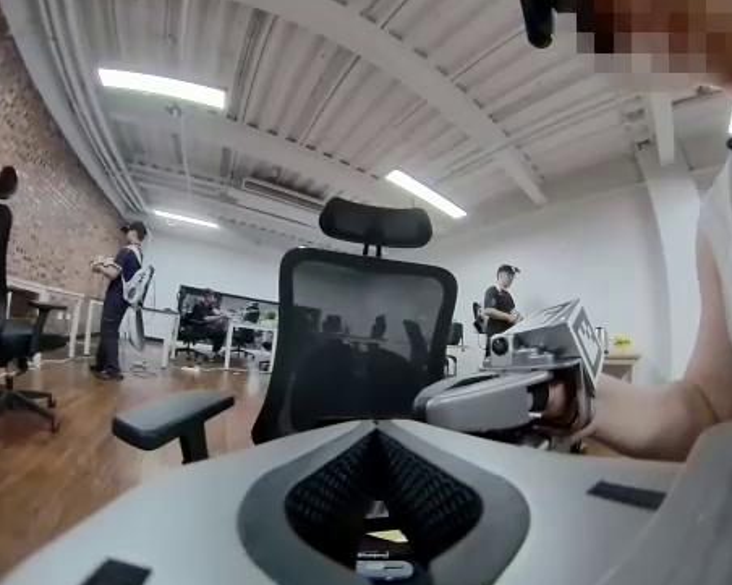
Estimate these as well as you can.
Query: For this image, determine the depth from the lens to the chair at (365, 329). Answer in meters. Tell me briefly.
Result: Measured from the camera, the chair at (365, 329) is 0.64m away.
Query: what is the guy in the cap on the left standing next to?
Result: he's standing next to the white tables along the brick wall.
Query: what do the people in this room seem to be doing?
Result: working with hand-held gripper devices
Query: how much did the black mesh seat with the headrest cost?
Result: can't tell from the photo, since no price is shown.
